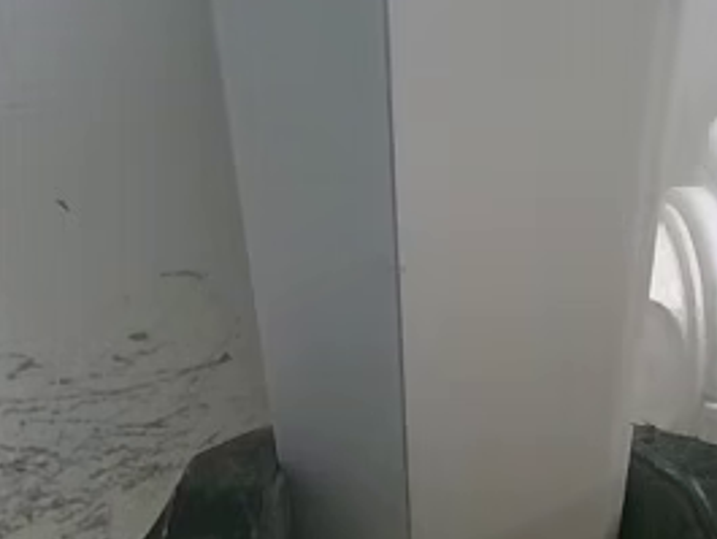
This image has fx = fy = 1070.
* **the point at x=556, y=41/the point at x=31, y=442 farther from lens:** the point at x=31, y=442
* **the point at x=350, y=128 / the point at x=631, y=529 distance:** 4.0cm
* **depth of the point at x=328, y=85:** 7.0cm
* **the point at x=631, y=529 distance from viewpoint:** 8.5cm
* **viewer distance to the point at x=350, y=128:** 7.0cm
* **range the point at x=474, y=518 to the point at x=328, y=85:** 3.4cm
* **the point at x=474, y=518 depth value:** 8.1cm
